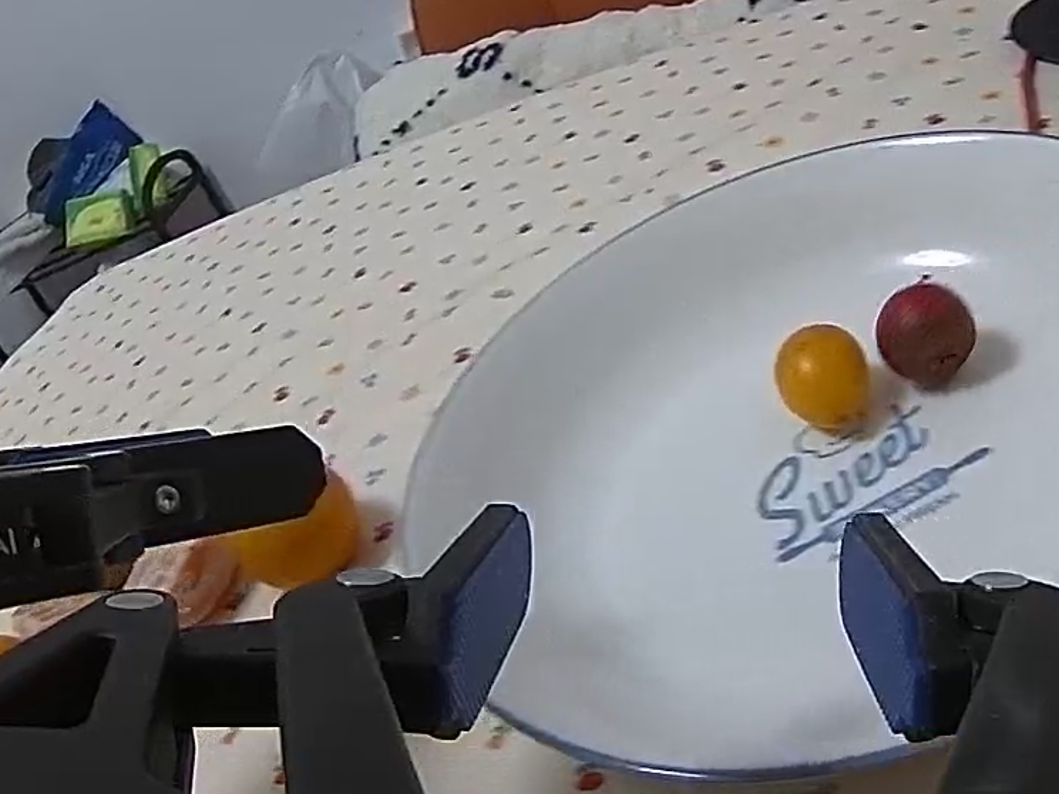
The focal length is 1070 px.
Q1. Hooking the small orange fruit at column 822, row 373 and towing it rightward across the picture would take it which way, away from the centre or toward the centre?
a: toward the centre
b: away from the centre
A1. b

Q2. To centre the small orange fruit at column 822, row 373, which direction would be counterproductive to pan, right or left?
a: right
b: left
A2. b

